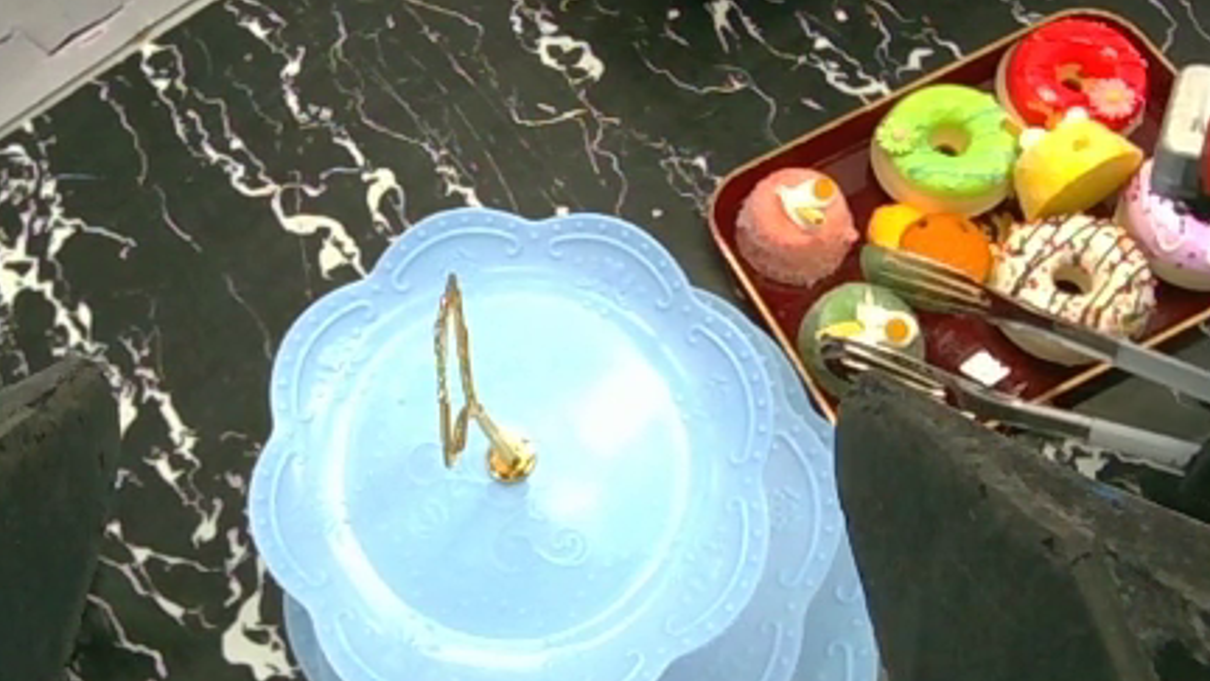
[request] Drag the dark red tray at (830, 152) horizontally toward the nearest side edge of the frame. Which of its sides is at the front, right or left?
[reply] right
[request] If the green donut at (945, 141) must leave the photo by the nearest side, which way does it travel, right or left?
[reply] right
